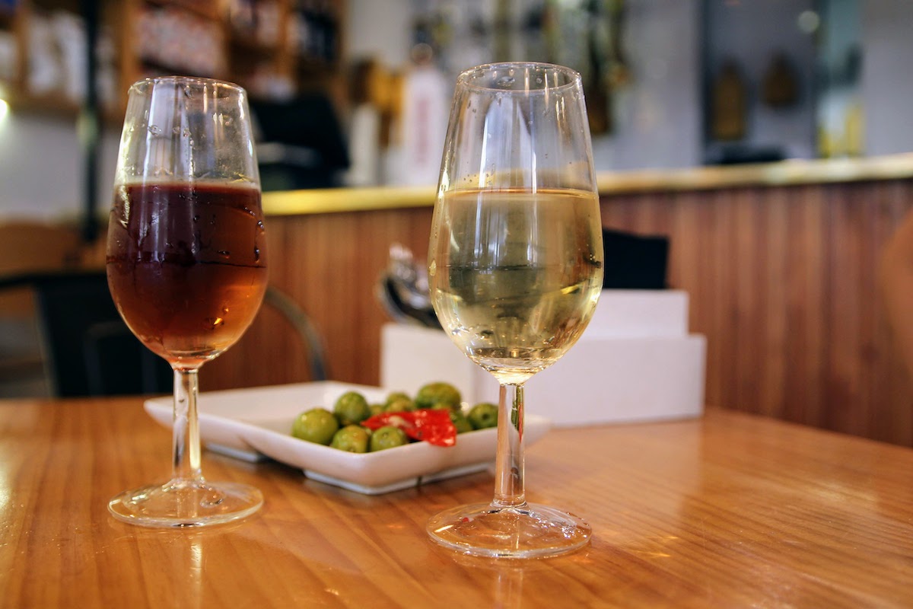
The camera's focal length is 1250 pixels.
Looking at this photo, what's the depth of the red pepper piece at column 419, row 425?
Approx. 0.454 m.
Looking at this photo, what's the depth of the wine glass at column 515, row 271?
Approx. 0.388 m.
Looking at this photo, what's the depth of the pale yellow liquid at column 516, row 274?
Approx. 0.388 m.
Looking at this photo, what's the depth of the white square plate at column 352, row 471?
Approx. 0.424 m.
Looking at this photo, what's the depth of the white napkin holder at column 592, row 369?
Approx. 0.611 m.
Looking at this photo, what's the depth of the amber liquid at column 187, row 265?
Approx. 0.418 m.
